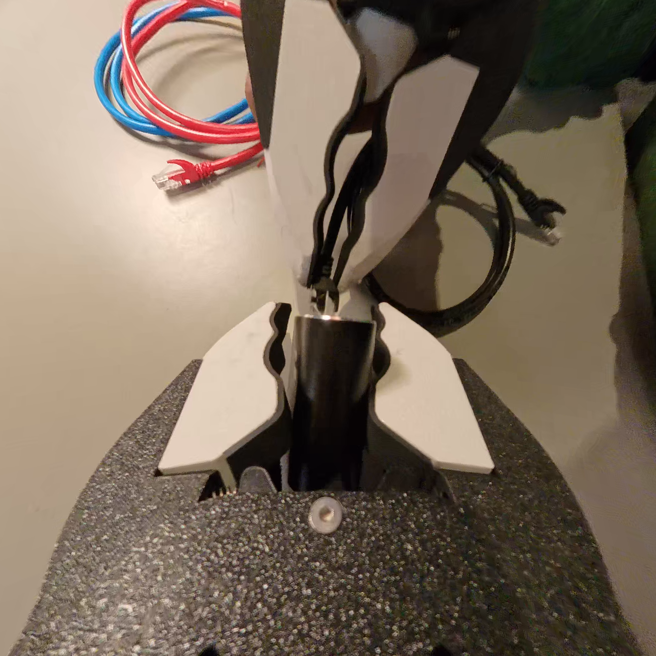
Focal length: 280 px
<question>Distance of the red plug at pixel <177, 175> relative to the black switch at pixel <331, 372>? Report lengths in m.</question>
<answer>Roughly 0.192m in a straight line.</answer>
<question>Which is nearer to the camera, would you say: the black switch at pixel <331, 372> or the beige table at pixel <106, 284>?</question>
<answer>It looks like the black switch is nearer.</answer>
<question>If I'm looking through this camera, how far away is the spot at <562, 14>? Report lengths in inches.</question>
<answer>The depth is 6.9in.</answer>
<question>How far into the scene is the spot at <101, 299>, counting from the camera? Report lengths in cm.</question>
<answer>Close to 17.4cm.</answer>
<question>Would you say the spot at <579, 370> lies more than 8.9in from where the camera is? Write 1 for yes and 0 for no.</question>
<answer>0</answer>
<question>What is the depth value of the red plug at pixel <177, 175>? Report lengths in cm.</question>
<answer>I'd estimate 18.8cm.</answer>
